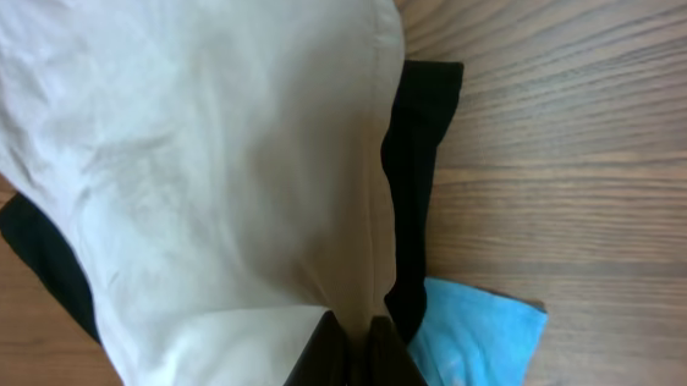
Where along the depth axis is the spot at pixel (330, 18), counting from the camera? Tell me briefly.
The spot at pixel (330, 18) is at a depth of 267mm.
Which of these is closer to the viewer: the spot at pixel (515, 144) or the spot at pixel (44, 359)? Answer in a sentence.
Between the spot at pixel (515, 144) and the spot at pixel (44, 359), the one more in the foreground is the spot at pixel (515, 144).
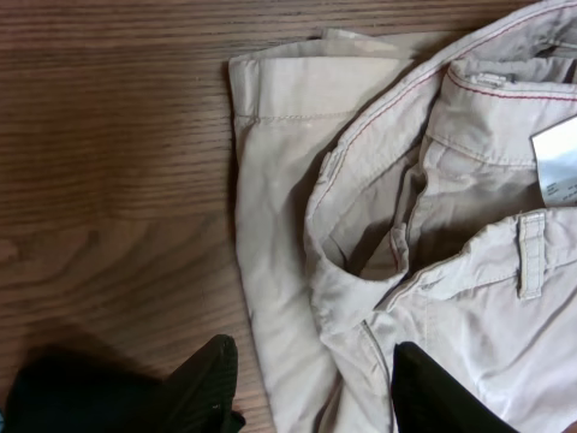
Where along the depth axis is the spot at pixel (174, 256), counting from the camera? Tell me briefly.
The spot at pixel (174, 256) is at a depth of 228mm.
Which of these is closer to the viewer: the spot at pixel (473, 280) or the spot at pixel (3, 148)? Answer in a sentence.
Between the spot at pixel (473, 280) and the spot at pixel (3, 148), the one more in the foreground is the spot at pixel (3, 148).
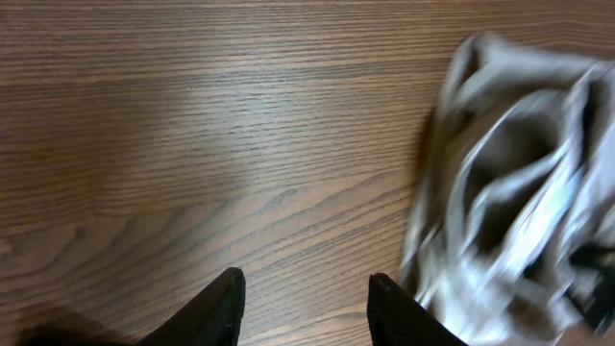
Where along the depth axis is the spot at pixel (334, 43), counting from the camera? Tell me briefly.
The spot at pixel (334, 43) is at a depth of 240mm.
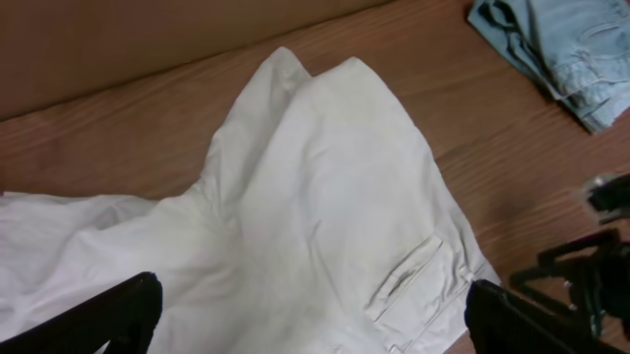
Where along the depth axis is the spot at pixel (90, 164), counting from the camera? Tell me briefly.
The spot at pixel (90, 164) is at a depth of 412mm.
